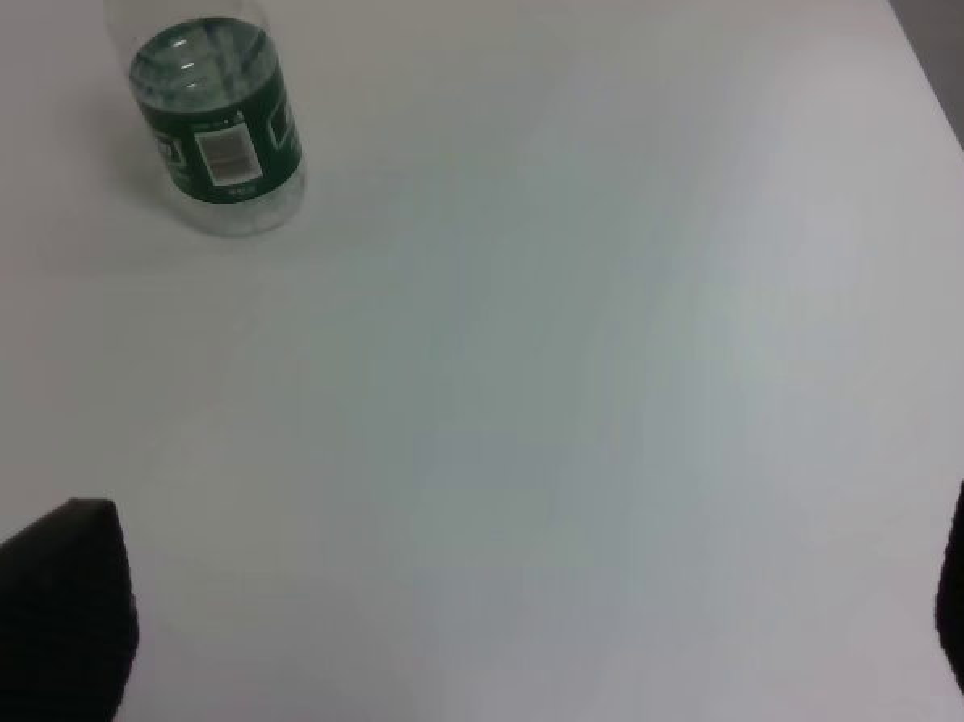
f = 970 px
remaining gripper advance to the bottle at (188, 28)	29cm.
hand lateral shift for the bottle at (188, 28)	13cm left.
